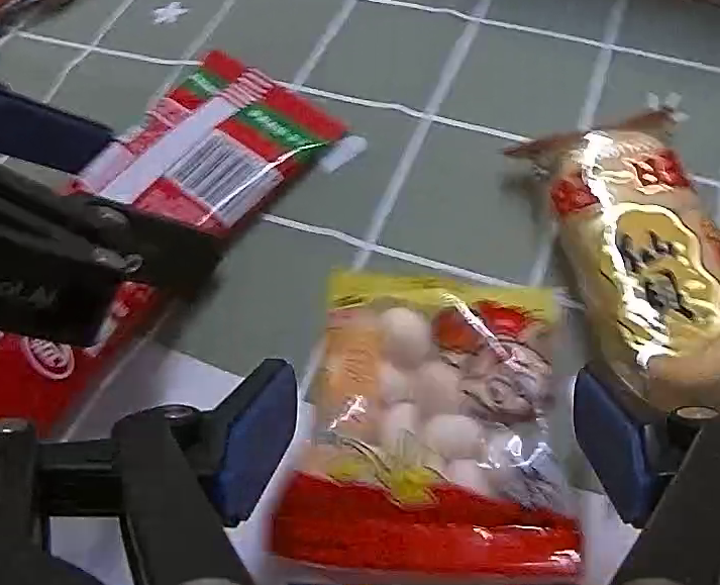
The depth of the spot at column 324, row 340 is 20 cm.
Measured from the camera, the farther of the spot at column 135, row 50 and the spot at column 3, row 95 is the spot at column 135, row 50.
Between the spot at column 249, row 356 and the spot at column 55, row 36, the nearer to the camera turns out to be the spot at column 249, row 356.
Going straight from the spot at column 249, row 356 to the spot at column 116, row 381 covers 4 cm.
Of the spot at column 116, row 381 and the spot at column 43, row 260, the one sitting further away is the spot at column 116, row 381.
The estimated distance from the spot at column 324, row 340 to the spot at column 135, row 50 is 15 cm.
